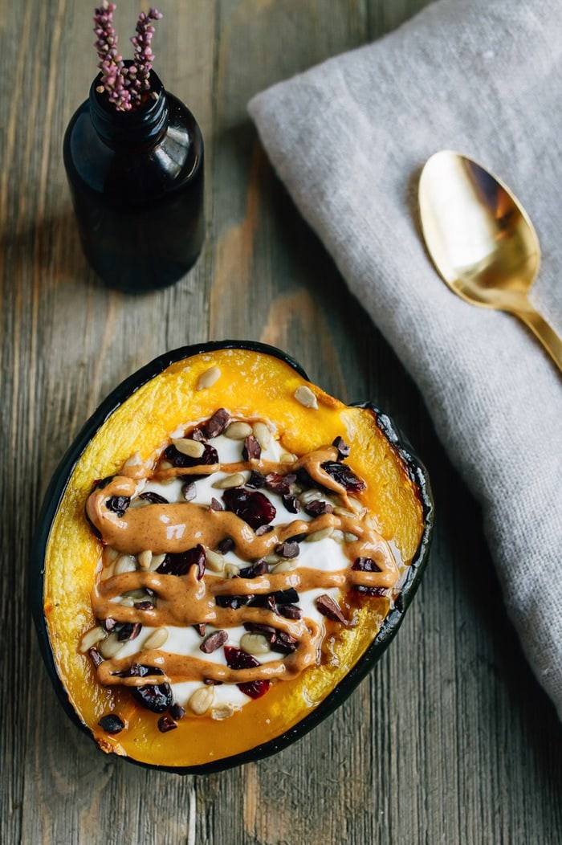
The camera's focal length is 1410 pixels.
How far does the camera sit from the nut butter swirl? Answer in cm.
43.1

If you measured straight from the roasted acorn squash half seen at (224, 557) to the dark glass bottle seen at (138, 188) with a ruler, what would you get? Answer in cm.
11.9

What is the depth value of the dark glass bottle? Answer in cm.
44.4

